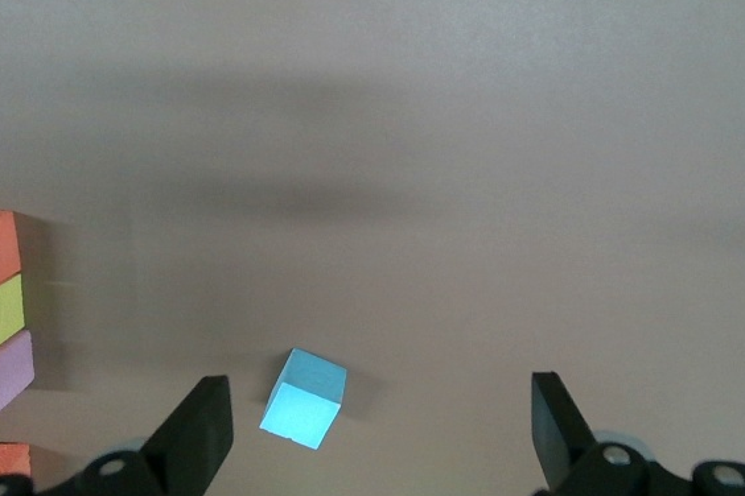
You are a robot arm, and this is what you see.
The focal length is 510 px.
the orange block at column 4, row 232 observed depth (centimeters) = 47.4
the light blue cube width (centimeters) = 6.4
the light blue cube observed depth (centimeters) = 48.5
